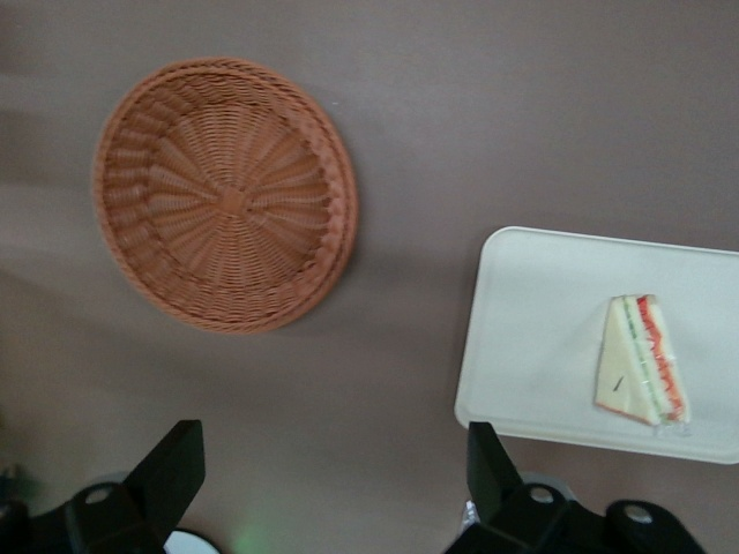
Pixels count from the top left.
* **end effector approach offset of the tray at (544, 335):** 37 cm
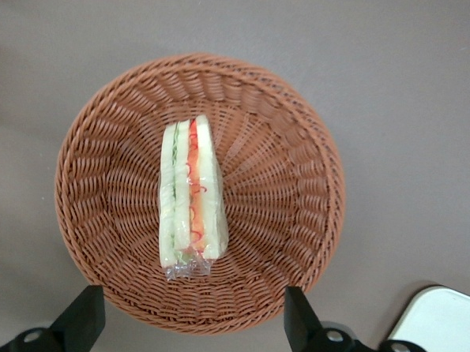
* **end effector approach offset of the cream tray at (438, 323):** 20 cm
